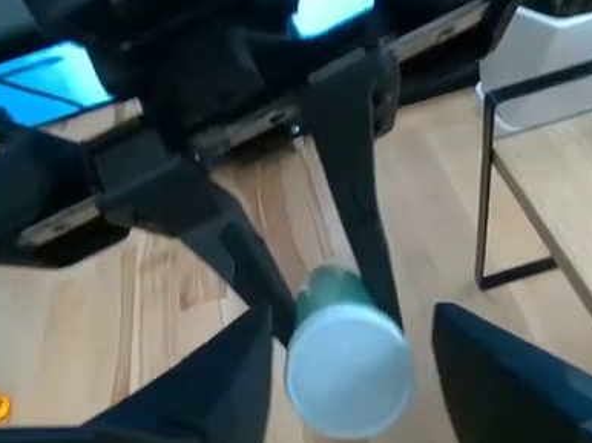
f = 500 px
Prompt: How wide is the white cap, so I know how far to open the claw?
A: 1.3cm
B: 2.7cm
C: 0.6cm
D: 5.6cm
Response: B

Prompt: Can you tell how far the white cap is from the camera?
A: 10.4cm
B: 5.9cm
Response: A

